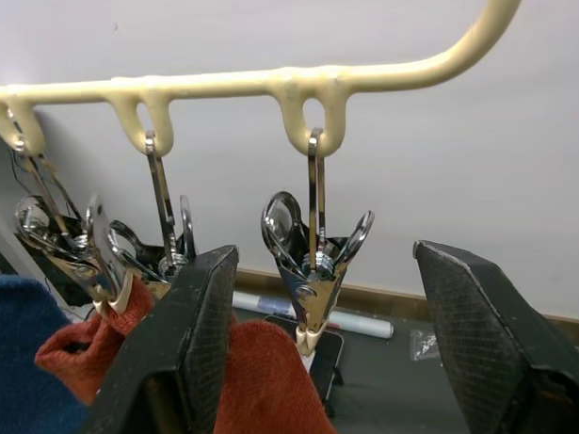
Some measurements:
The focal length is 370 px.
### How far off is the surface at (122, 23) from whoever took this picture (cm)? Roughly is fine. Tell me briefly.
Close to 72 centimetres.

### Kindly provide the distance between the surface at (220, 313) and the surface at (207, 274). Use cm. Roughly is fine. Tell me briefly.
Estimated: 1 centimetre.

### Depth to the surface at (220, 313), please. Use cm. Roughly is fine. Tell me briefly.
About 8 centimetres from the camera.

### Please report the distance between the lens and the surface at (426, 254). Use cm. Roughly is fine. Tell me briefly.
About 10 centimetres from the camera.

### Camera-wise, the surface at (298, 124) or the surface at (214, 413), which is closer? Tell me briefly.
The closer one is the surface at (214, 413).

